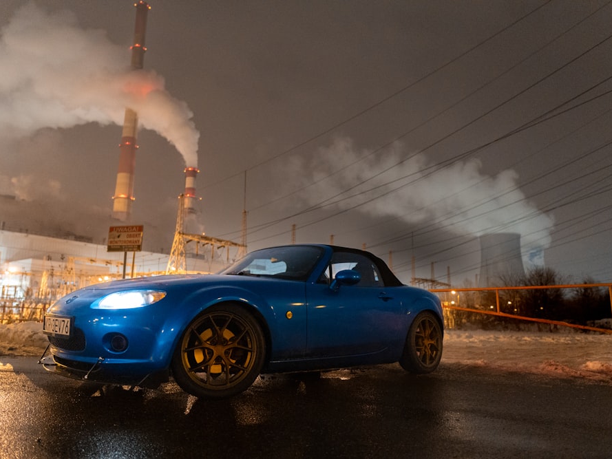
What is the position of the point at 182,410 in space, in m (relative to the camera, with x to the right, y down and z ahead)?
(-0.82, 1.21, 2.95)

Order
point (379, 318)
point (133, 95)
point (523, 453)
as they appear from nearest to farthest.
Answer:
1. point (523, 453)
2. point (379, 318)
3. point (133, 95)

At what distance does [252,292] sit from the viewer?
3.49 m

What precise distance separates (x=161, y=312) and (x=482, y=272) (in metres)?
60.9

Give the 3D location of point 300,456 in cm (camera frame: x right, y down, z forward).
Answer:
(-3, 108, 211)

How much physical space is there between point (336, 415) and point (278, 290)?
1103mm

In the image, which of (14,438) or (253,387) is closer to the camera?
(14,438)

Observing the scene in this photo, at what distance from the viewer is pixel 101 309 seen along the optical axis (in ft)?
10.1

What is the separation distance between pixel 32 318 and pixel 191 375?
20.3 meters

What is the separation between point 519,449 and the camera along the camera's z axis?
229 cm

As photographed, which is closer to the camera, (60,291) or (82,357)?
(82,357)

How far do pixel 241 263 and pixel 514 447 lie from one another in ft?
10.1

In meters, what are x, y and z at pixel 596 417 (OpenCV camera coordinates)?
(1.99, 1.29, 3.07)

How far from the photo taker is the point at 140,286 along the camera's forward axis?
3.19 meters

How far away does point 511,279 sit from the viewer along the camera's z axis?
31.7 metres

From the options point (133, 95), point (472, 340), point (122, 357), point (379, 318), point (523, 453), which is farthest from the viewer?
point (133, 95)

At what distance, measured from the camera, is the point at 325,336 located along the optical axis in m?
3.82

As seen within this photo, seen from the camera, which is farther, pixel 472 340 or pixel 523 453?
pixel 472 340

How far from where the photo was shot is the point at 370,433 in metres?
2.51

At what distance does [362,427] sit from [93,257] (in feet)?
208

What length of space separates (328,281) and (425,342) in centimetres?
163

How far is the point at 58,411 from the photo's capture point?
2856mm

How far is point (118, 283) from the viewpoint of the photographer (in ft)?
11.7
